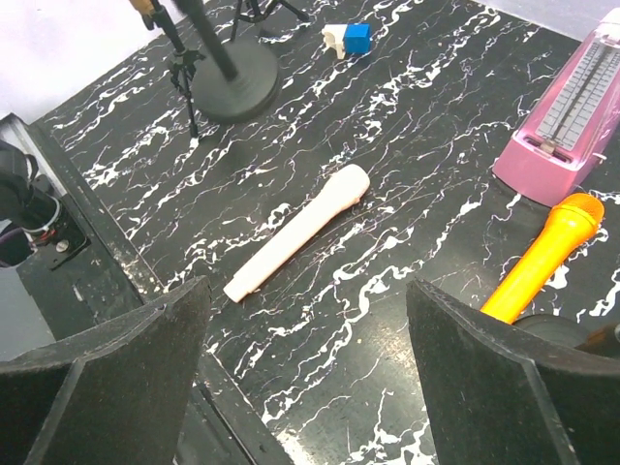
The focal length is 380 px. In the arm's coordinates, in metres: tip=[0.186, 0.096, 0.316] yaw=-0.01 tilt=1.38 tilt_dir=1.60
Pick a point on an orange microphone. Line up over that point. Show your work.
Orange microphone: pixel (573, 220)
Where the gripper would land: (360, 389)
Offset right in the picture ≈ 0.242 m
Offset up in the picture ≈ 0.158 m
Picture right, in the arm's axes = (cos(yaw), sin(yaw)) = (cos(-0.01), sin(-0.01)) = (1.000, -0.010)
Picture up, in the arm's axes = (-sin(yaw), cos(yaw)) = (0.010, 1.000)
Move = offset right · picture right + offset up · picture up = 0.242 · (1.000, -0.010) + 0.158 · (0.010, 1.000) = (0.244, 0.156) m
New position = tip + move = (0.186, 0.096) + (0.244, 0.156) = (0.430, 0.252) m
Length of the move = √(0.244² + 0.156²) = 0.290 m
Already lined up (within 0.02 m)? 0.290 ≥ 0.02, so no
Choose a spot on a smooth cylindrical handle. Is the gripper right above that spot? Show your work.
Smooth cylindrical handle: pixel (345, 188)
Where the gripper would land: (360, 389)
Offset right in the picture ≈ -0.002 m
Offset up in the picture ≈ 0.234 m
Picture right, in the arm's axes = (cos(yaw), sin(yaw)) = (cos(-0.01), sin(-0.01)) = (1.000, -0.010)
Picture up, in the arm's axes = (-sin(yaw), cos(yaw)) = (0.010, 1.000)
Move = offset right · picture right + offset up · picture up = -0.002 · (1.000, -0.010) + 0.234 · (0.010, 1.000) = (0.000, 0.234) m
New position = tip + move = (0.186, 0.096) + (0.000, 0.234) = (0.186, 0.330) m
Length of the move = √(0.000² + 0.234²) = 0.234 m
Lined up (within 0.02 m)? 0.234 ≥ 0.02, so no
